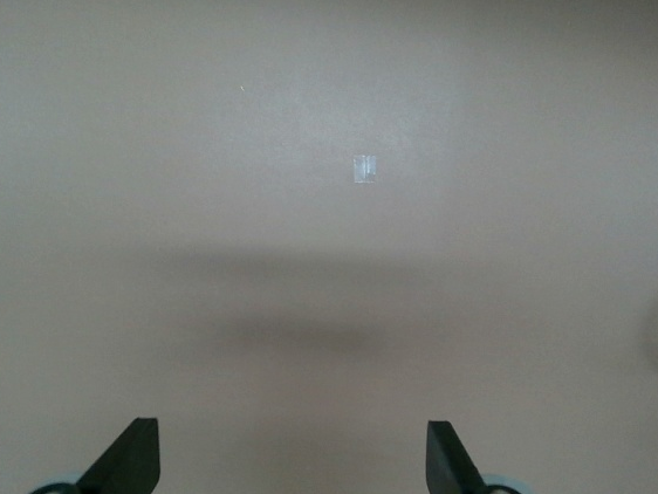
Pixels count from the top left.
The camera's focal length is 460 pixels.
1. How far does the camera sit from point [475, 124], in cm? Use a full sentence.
In camera coordinates, point [475, 124] has a depth of 50.6 cm.
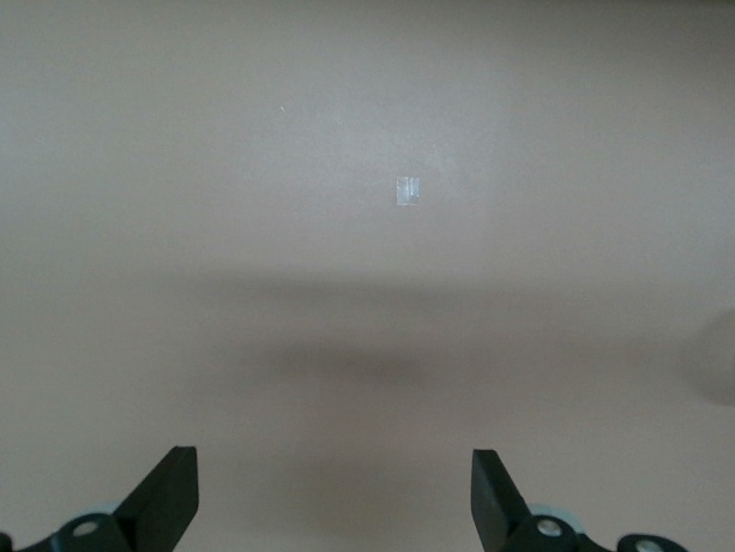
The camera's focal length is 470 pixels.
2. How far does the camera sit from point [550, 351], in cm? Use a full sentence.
In camera coordinates, point [550, 351] has a depth of 54.1 cm.
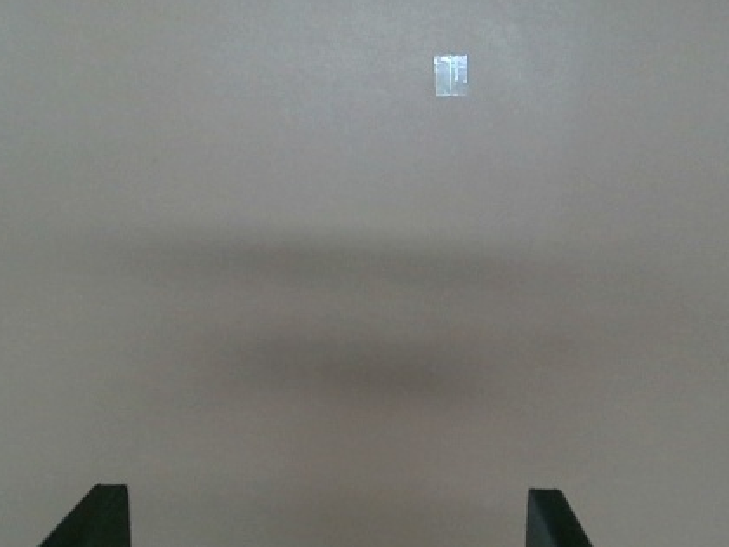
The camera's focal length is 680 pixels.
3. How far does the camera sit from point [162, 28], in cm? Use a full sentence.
In camera coordinates, point [162, 28] has a depth of 49.4 cm.
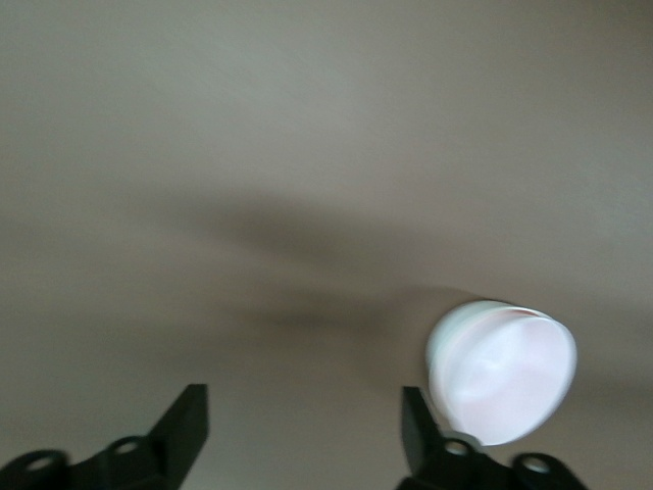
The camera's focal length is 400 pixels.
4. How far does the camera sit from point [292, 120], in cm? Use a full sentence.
In camera coordinates, point [292, 120] has a depth of 30.9 cm.
